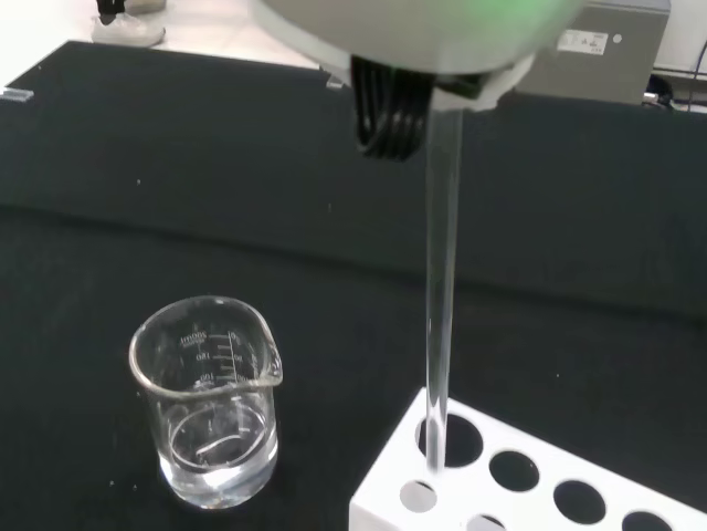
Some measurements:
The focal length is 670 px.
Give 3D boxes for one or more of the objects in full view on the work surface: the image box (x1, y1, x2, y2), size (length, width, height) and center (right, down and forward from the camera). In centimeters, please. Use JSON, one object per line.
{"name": "glass beaker", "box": [129, 295, 282, 509], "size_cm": [6.8, 6.5, 9.9], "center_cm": [-7.5, 7.5, 36.1]}

